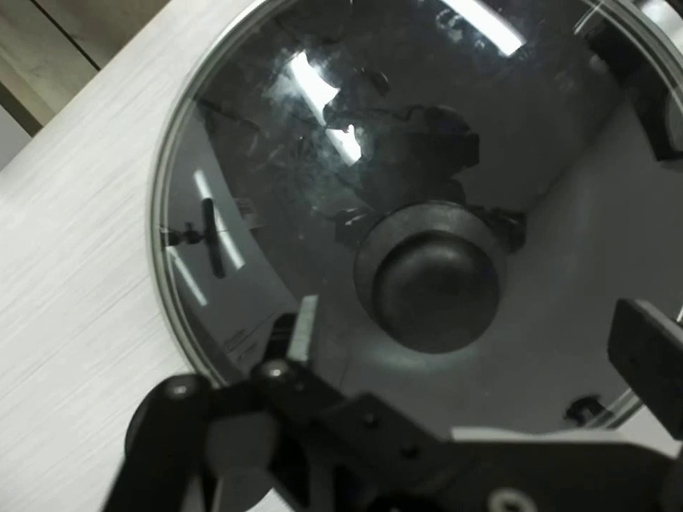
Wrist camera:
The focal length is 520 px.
> What's the distance to pixel 286,375 from the camera position?
4.5 in
> Determine the distance from pixel 162,60 to pixel 230,461.
10.2 in
> How much extra distance from the camera does pixel 162,60 have compared with pixel 230,461?
7.5 in
> Which one is farther, camera-wise: pixel 381,455 or pixel 97,281?
Pixel 97,281
> Tell me how far into the scene pixel 183,447 sits, measured from the camera.
3.6 in
> What is the distance between the camera and pixel 637,492?
3.2 in
> Please determine how far apart pixel 286,375 and pixel 183,447 are.
1.1 in
